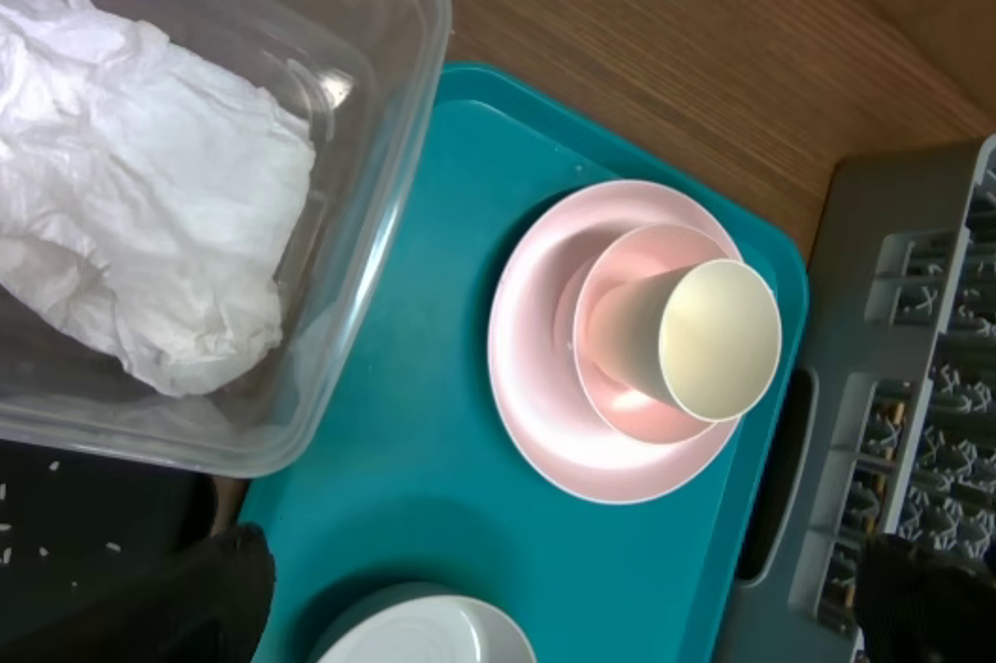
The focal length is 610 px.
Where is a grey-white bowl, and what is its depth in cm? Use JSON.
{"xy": [433, 646], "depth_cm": 32.4}
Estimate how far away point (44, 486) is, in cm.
24.5
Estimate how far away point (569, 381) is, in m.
0.344
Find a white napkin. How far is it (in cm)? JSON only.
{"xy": [142, 189], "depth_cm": 22.8}
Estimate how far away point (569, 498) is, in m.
0.363
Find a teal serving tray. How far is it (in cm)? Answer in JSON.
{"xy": [396, 509], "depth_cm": 31.6}
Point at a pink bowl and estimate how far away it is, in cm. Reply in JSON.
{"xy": [644, 419], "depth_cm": 33.0}
